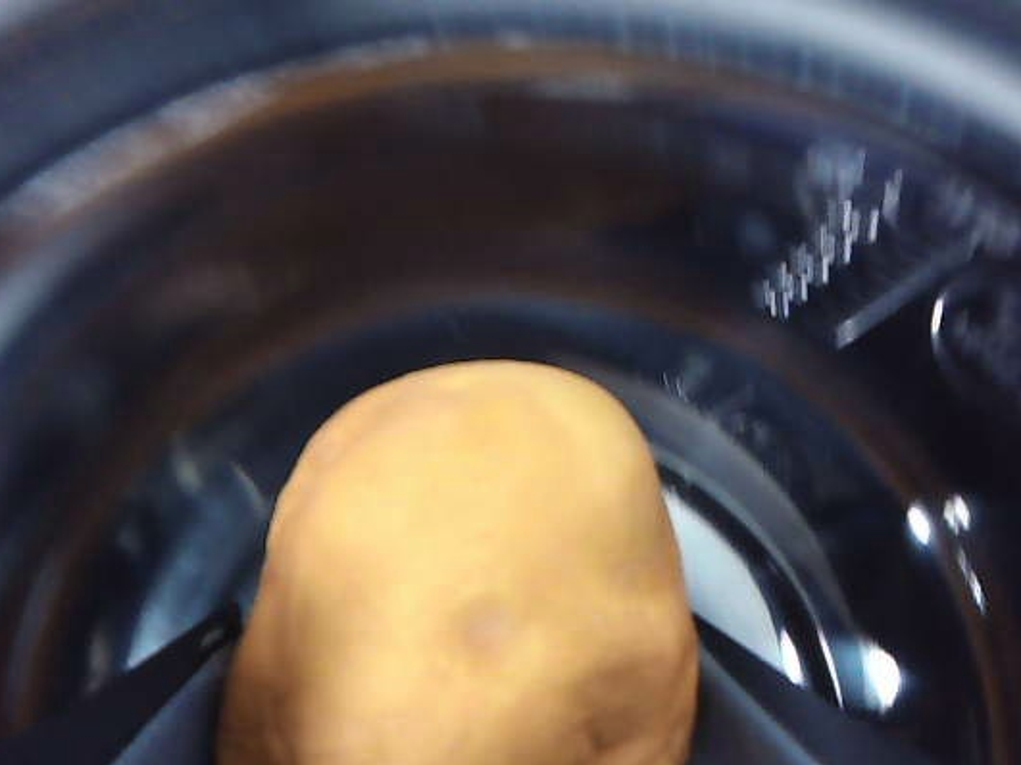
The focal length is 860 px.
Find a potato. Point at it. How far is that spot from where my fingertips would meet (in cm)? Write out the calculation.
Where the fingertips would meet: at (453, 626), depth: about 13.4 cm
Potato: at (466, 560), depth: about 8.8 cm
Ahead = object depth - fingertip depth = 8.8 - 13.4 = -4.6 cm
Right of the fingertips: about 0.1 cm
Down from the fingertips: about -1.6 cm
Distance = sqrt(ahead^2 + right^2 + down^2) = sqrt((-4.6)^2 + 0.1^2 + (-1.6)^2) = 4.9 cm
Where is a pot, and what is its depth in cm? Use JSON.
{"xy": [37, 402], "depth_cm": 15.2}
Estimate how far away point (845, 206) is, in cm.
12.8
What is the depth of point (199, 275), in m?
0.152
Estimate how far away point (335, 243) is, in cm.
15.4
